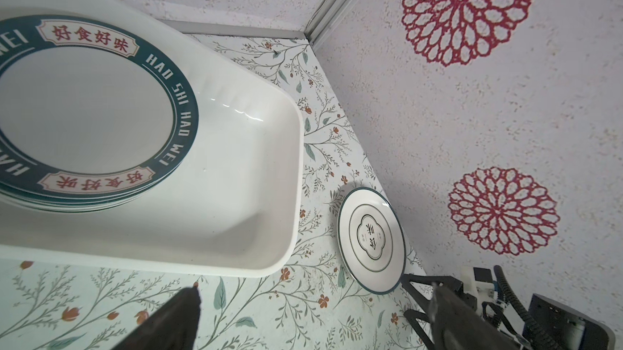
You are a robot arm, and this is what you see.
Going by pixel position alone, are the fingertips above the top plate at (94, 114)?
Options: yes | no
no
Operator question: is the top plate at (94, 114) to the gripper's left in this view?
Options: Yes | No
Yes
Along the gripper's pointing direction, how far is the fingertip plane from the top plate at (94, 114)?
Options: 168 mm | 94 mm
168 mm
